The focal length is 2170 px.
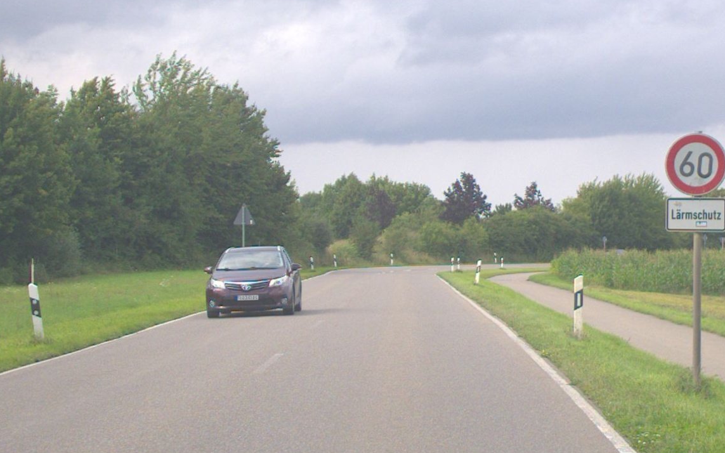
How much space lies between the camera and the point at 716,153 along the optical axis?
20779 mm

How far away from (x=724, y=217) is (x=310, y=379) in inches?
182

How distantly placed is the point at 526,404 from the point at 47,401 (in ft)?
14.9

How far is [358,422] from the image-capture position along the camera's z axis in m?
17.1

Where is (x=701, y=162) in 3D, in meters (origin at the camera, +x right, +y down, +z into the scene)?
(3.26, -0.61, 20.81)

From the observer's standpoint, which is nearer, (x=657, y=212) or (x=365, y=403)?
(x=365, y=403)

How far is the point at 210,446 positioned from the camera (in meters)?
15.4

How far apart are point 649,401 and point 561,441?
3074 millimetres

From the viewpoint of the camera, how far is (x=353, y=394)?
65.6 ft

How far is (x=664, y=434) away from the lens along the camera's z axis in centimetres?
1541

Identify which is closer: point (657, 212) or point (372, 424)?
point (372, 424)

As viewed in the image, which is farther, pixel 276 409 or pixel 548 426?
pixel 276 409

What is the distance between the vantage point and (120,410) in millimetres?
18902

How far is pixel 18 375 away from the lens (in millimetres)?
24810

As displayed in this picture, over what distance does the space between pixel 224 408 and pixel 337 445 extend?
138 inches

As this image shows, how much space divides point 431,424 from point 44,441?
3.02m

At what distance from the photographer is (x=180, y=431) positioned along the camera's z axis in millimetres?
16599

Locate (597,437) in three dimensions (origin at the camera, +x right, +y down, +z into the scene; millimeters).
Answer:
(1741, 1555, 16081)

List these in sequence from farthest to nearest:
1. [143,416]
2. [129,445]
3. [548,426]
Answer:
[143,416], [548,426], [129,445]

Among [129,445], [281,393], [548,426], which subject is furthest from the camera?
[281,393]

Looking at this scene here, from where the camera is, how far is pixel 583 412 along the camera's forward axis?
59.7ft

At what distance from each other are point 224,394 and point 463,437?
4890mm

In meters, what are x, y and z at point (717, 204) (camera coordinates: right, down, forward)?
(3.41, -0.21, 20.79)
